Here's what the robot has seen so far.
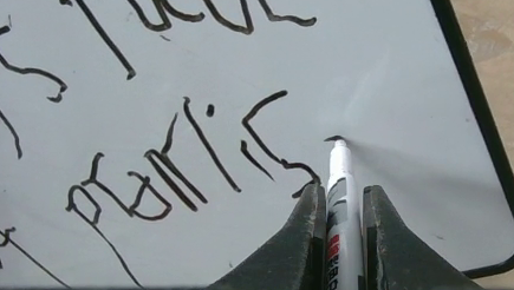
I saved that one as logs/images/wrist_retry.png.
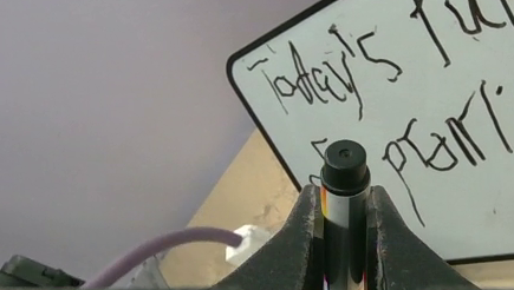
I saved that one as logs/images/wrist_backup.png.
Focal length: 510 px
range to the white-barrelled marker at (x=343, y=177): 11 cm
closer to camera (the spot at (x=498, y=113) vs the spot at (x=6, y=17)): The spot at (x=498, y=113)
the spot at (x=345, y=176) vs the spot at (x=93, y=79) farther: The spot at (x=93, y=79)
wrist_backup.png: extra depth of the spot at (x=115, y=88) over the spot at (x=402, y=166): 43 cm
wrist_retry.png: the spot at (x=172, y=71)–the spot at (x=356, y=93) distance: 7 cm
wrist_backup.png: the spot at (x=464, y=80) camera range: 28 cm
